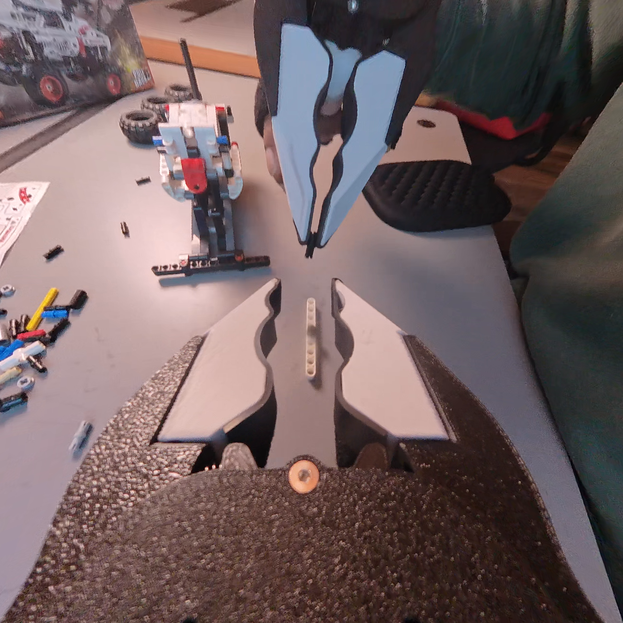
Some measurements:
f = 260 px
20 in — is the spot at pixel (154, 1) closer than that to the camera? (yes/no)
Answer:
No.
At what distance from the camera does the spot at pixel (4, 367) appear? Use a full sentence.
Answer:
Relative to the camera, the spot at pixel (4, 367) sits at a depth of 7.0 in.
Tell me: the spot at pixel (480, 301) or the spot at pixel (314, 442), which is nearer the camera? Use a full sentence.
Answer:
Of the spot at pixel (314, 442) and the spot at pixel (480, 301), the one nearer the lens is the spot at pixel (314, 442).
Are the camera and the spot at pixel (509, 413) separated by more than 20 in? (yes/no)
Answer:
No.
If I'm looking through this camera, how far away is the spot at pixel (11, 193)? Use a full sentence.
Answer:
The picture puts the spot at pixel (11, 193) at a depth of 10.9 in.
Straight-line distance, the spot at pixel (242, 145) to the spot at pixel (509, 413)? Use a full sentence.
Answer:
Going straight from the spot at pixel (242, 145) to the spot at pixel (509, 413) covers 17.6 in.
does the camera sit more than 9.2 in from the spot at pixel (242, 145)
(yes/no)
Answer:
Yes.
